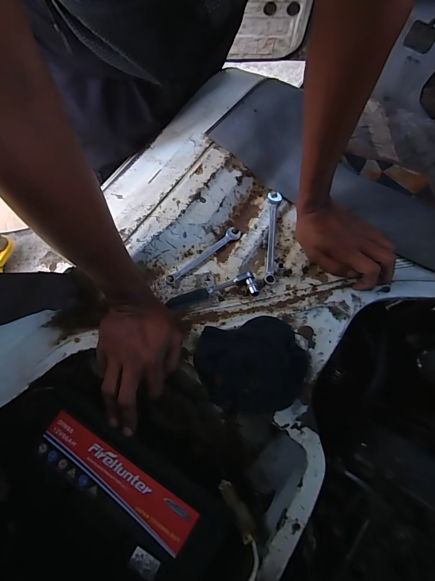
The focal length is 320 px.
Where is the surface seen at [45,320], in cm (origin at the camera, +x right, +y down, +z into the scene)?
(-23.7, 4.1, 44.1)

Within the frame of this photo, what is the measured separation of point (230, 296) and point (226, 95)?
356 millimetres

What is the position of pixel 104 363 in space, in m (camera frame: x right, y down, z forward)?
(-0.144, 0.092, 0.407)

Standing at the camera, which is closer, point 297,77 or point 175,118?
point 175,118

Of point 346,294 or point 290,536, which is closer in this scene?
point 290,536

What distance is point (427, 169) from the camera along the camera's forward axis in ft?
2.584

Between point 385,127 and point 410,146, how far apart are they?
85 millimetres

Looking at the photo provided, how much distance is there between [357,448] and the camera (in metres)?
0.460

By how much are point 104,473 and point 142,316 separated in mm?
188

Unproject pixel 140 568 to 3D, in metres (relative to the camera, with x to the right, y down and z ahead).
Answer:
(-0.082, 0.299, 0.345)

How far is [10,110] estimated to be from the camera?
207 mm

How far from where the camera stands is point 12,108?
208 millimetres

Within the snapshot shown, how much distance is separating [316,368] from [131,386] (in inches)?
9.73

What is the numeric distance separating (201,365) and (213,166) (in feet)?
1.001

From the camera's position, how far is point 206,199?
19.35 inches

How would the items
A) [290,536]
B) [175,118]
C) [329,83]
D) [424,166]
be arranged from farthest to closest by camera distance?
1. [424,166]
2. [175,118]
3. [290,536]
4. [329,83]

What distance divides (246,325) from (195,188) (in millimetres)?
222

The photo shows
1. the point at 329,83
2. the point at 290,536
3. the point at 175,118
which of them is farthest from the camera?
the point at 175,118

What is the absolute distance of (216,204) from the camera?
0.497 meters

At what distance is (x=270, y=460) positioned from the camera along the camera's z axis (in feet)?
1.620

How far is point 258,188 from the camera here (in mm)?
531

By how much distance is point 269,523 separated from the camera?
42.5 cm

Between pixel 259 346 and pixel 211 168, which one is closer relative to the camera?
pixel 259 346
